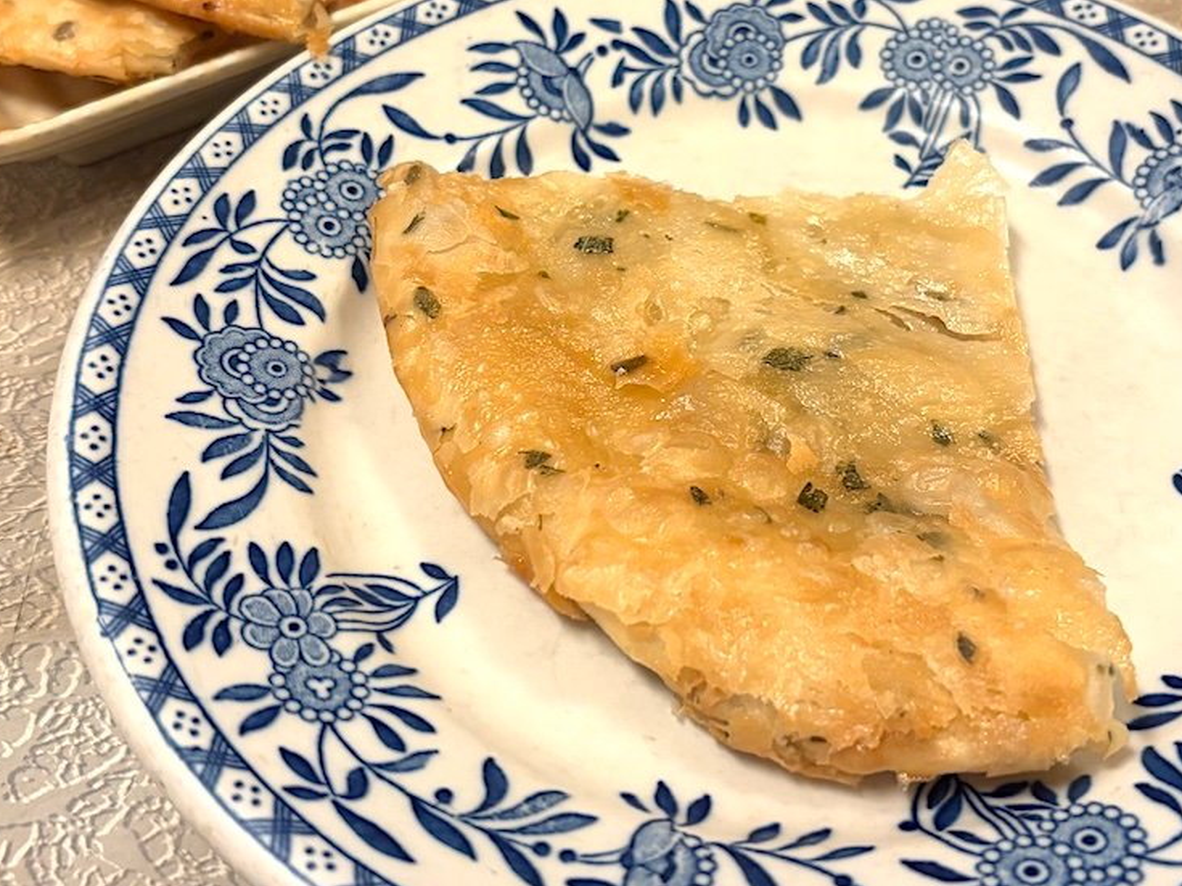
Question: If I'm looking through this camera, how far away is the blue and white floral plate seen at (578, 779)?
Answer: 35.4 centimeters.

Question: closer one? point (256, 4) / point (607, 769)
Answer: Point (607, 769).

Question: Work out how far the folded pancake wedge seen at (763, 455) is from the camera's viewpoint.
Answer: 38.0 centimeters.

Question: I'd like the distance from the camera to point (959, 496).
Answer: 37.8 centimeters.

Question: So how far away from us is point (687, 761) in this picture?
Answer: 35.9 centimeters.

